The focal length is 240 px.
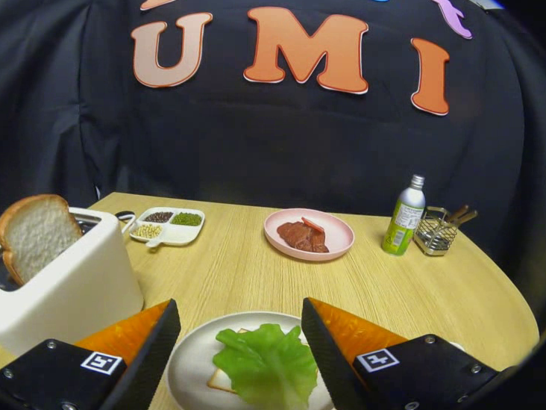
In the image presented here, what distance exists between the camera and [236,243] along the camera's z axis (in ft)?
1.675

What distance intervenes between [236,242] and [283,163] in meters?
0.367

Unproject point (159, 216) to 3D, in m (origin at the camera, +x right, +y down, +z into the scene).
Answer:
(-0.277, 0.034, 0.552)

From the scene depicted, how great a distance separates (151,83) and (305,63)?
1.725 ft

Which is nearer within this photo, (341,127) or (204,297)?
(204,297)

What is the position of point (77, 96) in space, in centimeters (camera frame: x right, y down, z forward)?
(-73.0, -48.9, 62.2)

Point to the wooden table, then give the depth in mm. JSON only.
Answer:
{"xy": [235, 276], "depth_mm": 404}

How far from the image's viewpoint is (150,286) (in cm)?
34.1

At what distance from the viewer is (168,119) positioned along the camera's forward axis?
73.7 centimetres

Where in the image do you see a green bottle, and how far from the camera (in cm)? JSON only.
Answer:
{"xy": [403, 216], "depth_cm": 47.4}

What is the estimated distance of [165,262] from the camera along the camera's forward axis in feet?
1.348

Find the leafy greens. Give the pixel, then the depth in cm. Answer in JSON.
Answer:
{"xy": [268, 370], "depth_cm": 20.2}

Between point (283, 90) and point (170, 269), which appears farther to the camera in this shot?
point (283, 90)

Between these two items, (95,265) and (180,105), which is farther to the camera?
(180,105)

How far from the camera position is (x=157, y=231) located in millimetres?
487

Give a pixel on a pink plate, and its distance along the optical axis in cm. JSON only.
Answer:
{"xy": [339, 236], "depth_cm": 56.1}

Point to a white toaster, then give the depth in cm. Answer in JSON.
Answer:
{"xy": [56, 291], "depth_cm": 12.1}

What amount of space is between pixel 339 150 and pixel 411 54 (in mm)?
472

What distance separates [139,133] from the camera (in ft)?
2.532

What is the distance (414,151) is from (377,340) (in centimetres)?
78.7

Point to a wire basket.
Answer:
(435, 231)

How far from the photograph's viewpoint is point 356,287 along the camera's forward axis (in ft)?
1.311

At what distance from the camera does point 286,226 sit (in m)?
0.562
